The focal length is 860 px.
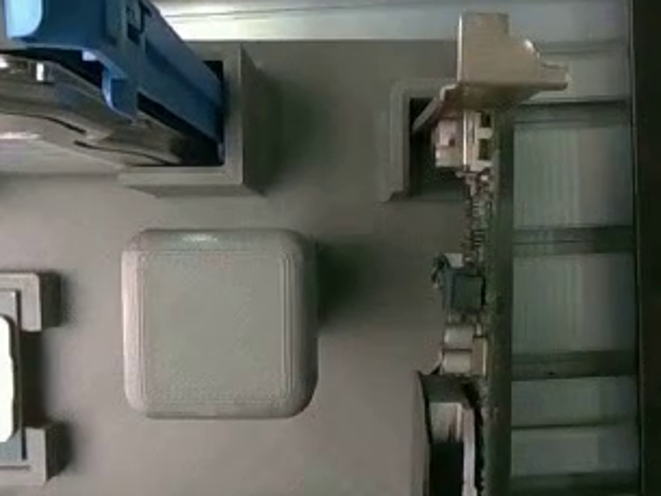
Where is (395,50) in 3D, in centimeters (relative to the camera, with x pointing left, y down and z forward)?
(-2.0, -6.0, 26.8)

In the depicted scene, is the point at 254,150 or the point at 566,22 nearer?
the point at 254,150

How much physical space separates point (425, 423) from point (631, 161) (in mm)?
111

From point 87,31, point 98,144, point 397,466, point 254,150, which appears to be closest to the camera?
point 87,31

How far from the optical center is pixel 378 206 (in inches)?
10.56

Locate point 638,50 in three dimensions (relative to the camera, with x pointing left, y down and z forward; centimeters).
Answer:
(-9.1, -5.8, 25.1)

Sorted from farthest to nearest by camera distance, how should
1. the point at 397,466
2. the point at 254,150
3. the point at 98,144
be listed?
the point at 397,466, the point at 254,150, the point at 98,144

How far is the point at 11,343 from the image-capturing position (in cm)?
25.9

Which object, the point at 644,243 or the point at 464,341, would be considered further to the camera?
the point at 644,243

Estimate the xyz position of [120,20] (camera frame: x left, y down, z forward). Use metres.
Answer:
(0.031, -0.034, 0.133)

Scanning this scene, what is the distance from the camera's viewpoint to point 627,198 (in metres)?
0.269

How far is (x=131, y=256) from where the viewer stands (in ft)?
0.432

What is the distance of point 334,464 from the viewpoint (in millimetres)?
269

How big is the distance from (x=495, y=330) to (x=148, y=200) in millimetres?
127

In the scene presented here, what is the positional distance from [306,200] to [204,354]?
143 mm

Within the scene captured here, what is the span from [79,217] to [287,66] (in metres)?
0.080

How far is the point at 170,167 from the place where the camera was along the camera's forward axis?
0.232 m

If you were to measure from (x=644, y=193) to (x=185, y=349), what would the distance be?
171 mm

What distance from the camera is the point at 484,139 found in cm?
18.9

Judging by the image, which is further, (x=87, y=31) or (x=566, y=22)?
(x=566, y=22)

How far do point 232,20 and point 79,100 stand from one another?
14.1 centimetres

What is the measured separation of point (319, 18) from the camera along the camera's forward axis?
27.4cm

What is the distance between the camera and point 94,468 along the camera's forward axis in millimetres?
272
